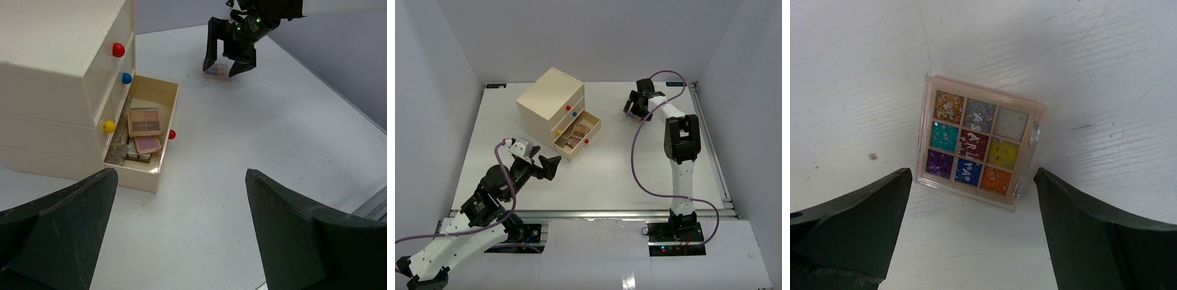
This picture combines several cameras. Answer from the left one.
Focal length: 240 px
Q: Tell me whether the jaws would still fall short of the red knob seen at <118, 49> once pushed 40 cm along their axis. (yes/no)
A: No.
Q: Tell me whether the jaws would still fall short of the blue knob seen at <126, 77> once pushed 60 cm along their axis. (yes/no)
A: No.
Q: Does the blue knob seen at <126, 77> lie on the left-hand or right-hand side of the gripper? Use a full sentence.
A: The side of the gripper that the blue knob seen at <126, 77> is on is the left.
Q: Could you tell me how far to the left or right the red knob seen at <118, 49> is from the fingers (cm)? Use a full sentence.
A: The left/right displacement of the red knob seen at <118, 49> relative to the tool tip is 9.4 cm left.
